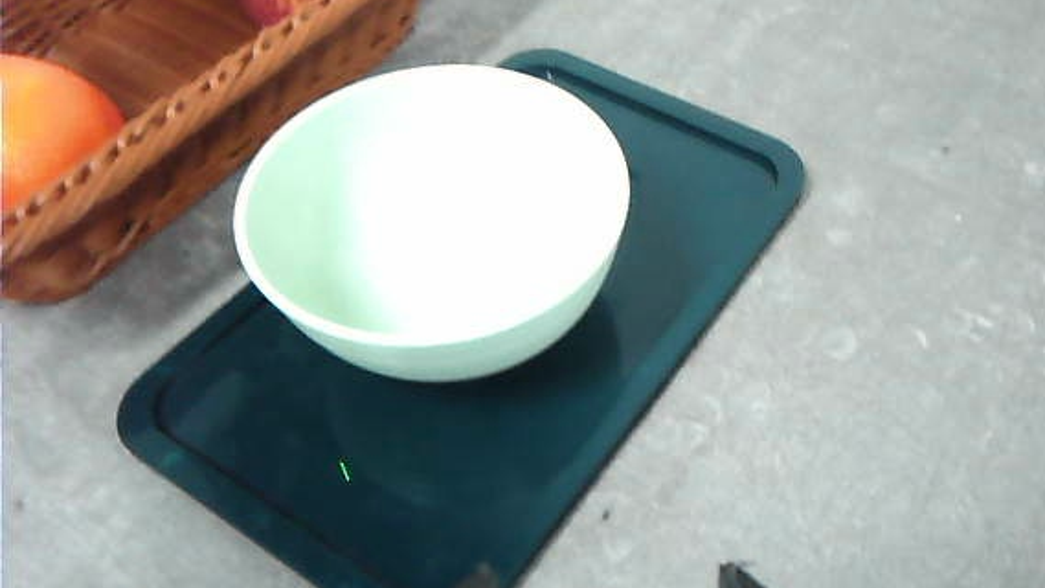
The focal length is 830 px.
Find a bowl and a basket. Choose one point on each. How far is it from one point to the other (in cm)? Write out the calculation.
Bowl: pixel (430, 217), depth ≈ 33.6 cm
Basket: pixel (202, 85), depth ≈ 32.3 cm
Difference across the image ≈ 9.8 cm
Depth difference = 33.6 - 32.3 = 1.3 cm
Straight-line distance = √(difference across the image² + depth difference²) = √(9.8² + 1.3²) = 9.9 cm
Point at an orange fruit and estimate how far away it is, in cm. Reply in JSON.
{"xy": [59, 116], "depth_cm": 30.7}
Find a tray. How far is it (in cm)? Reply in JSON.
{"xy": [377, 484], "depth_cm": 29.3}
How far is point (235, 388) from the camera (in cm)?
31.5
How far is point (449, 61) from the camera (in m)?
0.426
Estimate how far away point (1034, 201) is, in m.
0.369
